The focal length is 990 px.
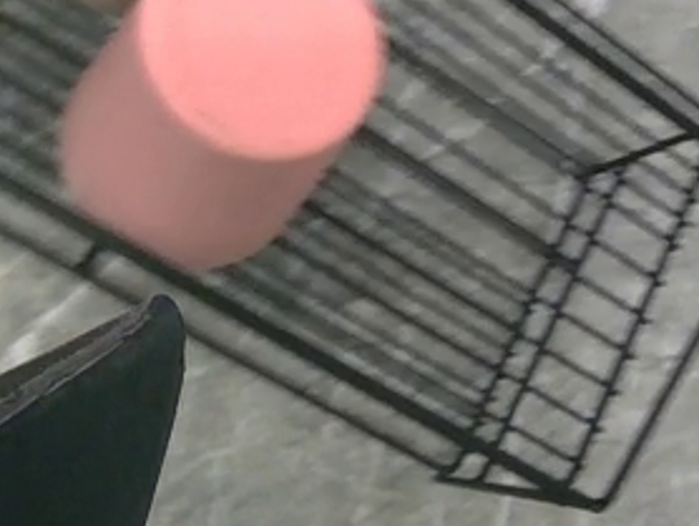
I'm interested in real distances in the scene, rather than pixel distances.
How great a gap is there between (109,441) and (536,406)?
0.447 meters

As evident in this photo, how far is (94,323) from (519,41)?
0.932 feet

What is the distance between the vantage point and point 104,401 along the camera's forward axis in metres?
0.130

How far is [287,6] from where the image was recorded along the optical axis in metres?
0.246

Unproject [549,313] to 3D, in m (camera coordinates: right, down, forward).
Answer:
(0.116, 0.029, 0.562)

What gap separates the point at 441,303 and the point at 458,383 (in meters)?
0.045

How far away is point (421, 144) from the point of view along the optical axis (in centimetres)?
55.0

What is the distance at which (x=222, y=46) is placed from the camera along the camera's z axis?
0.795ft

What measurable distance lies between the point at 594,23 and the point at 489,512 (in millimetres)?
297

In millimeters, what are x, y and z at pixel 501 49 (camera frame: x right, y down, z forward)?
(90, -126, 570)

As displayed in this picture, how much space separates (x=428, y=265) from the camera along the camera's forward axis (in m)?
0.542

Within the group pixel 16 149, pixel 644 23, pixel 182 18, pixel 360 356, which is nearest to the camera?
pixel 182 18

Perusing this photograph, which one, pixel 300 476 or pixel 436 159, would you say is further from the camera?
pixel 436 159

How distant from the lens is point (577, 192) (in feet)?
1.887

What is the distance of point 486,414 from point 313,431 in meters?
0.096

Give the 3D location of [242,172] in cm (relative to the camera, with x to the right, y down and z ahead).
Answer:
(-2.7, -2.4, 25.9)

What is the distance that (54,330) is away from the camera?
48.6cm

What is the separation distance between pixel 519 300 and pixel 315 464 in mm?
144

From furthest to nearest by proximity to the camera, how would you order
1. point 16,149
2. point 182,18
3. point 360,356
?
point 360,356 → point 16,149 → point 182,18

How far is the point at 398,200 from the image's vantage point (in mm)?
541

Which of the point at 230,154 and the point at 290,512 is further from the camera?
the point at 290,512

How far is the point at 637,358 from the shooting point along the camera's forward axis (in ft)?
1.887

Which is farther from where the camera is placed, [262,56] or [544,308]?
[544,308]
